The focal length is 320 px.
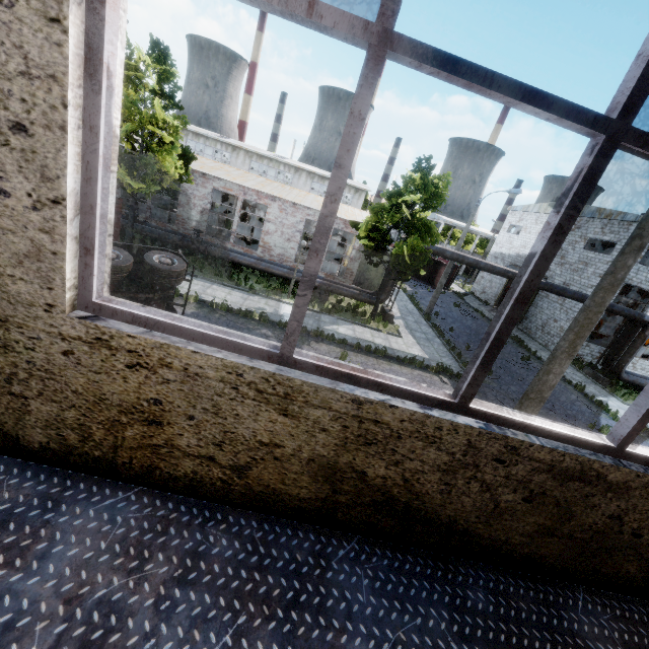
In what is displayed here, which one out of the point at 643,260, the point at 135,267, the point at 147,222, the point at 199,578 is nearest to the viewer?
the point at 199,578

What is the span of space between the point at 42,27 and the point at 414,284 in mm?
37370

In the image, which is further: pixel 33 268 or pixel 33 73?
pixel 33 268

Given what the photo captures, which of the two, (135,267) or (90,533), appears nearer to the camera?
(90,533)

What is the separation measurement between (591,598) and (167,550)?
8.21 ft

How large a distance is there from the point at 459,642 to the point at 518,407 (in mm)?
6684

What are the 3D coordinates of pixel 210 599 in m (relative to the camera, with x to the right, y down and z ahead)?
(-0.50, 1.20, 1.41)

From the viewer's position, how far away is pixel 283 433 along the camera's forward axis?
1624 mm

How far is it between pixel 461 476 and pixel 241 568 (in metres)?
1.20

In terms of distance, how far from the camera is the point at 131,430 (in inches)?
64.0

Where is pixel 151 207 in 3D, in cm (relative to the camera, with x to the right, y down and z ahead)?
(-1155, -782, 2167)

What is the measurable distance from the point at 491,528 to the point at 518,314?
4.23ft

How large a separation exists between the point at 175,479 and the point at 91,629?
62cm

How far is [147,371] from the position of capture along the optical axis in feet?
4.91

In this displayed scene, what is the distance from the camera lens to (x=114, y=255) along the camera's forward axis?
9578 mm

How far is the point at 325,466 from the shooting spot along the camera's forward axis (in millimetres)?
1704

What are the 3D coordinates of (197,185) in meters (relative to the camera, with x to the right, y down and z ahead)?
(-8.24, -9.03, 21.02)

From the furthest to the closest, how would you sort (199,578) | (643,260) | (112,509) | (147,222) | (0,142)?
(643,260) > (147,222) > (112,509) > (199,578) > (0,142)

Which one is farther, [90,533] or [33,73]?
[90,533]

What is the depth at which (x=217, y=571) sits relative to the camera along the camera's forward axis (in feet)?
4.98

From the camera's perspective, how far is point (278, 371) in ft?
4.95

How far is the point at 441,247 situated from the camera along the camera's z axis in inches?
755

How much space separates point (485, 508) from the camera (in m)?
1.81
